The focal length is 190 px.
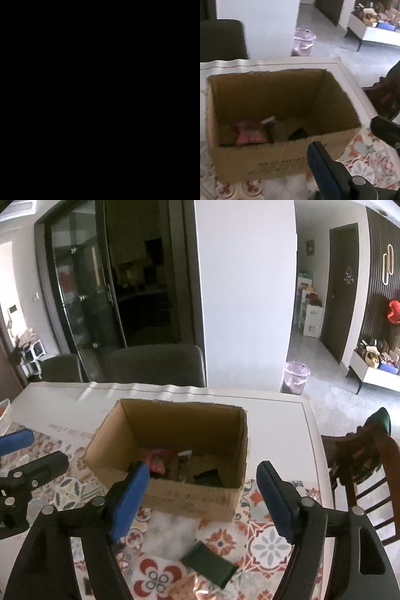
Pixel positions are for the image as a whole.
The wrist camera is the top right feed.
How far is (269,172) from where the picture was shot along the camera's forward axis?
303 mm

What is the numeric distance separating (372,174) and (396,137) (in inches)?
12.71

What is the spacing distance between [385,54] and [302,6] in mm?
1737

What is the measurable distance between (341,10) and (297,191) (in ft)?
8.921

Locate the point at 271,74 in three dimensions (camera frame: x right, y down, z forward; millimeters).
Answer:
(-52, -46, 329)

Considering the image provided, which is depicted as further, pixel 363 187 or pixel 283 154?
pixel 283 154

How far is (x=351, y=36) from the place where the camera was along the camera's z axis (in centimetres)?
246.2

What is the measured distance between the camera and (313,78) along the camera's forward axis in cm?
37.0

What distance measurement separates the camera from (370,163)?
415 mm

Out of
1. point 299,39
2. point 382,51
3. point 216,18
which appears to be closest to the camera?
point 216,18

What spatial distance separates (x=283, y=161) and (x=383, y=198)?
21.9 cm

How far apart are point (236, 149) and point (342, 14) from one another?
9.026ft

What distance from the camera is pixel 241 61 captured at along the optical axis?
0.564 metres

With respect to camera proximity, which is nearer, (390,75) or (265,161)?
(265,161)

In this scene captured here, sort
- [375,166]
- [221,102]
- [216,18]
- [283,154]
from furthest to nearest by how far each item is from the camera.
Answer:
[216,18] > [375,166] > [221,102] > [283,154]

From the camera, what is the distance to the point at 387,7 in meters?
2.196

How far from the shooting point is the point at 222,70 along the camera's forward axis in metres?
0.519

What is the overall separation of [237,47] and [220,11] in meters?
0.747

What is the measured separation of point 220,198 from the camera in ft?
0.948

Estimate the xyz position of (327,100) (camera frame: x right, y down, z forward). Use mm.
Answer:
(57, 1, 382)

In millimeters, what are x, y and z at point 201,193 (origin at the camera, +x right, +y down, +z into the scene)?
(-174, 183, 282)

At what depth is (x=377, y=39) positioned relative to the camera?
87.46 inches

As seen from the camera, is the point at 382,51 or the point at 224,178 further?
the point at 382,51
